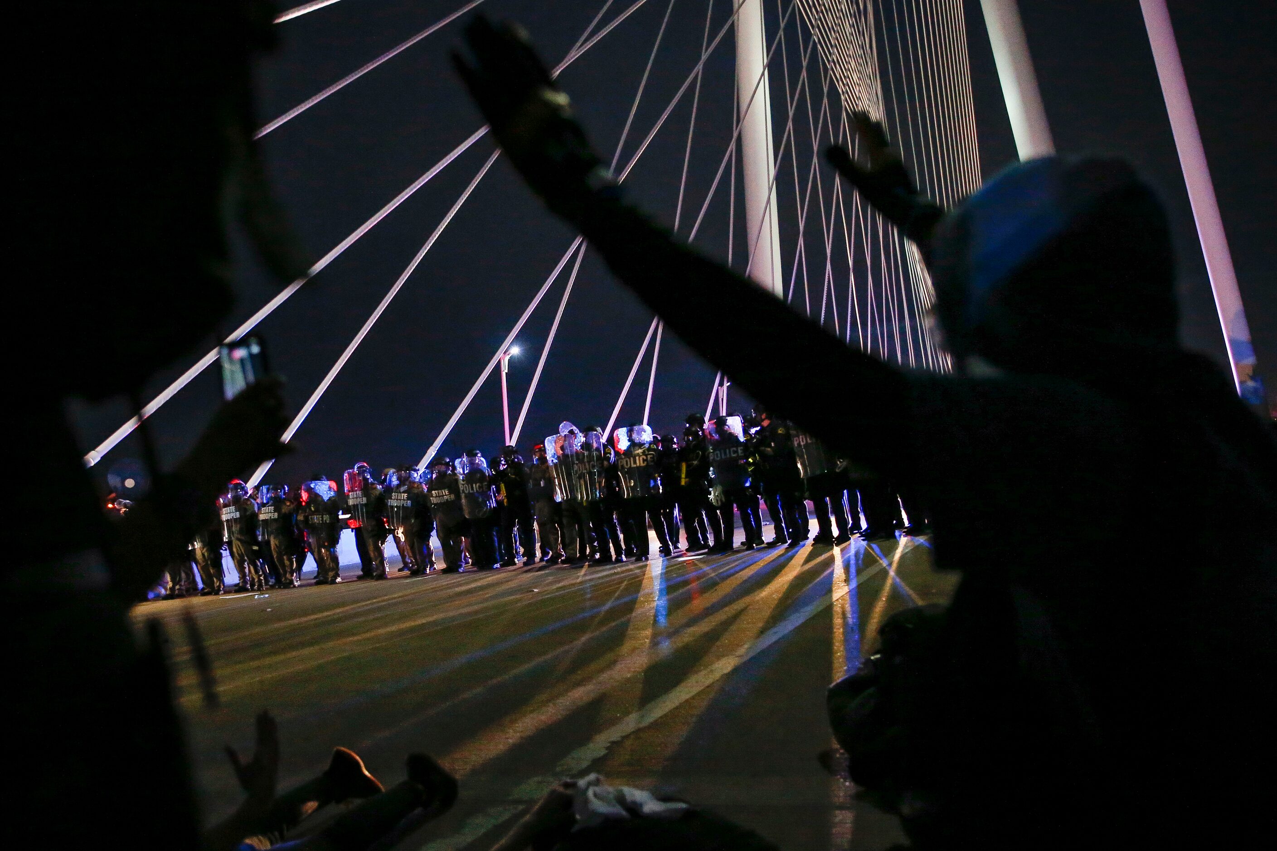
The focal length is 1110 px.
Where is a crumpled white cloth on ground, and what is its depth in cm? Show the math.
Location: (617, 803)
Opposite edges: (572, 800), (690, 808)
Size in pixels = √((690 − 572)² + (808 − 800)²) = 118 px
Actual size ≈ 32.0 cm
Depth = focal length × actual size ÷ size in pixels = 1110 × 32.0 ÷ 118 = 301.0 cm
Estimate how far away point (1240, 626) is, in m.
1.835
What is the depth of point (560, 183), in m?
1.903
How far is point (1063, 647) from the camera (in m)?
1.861
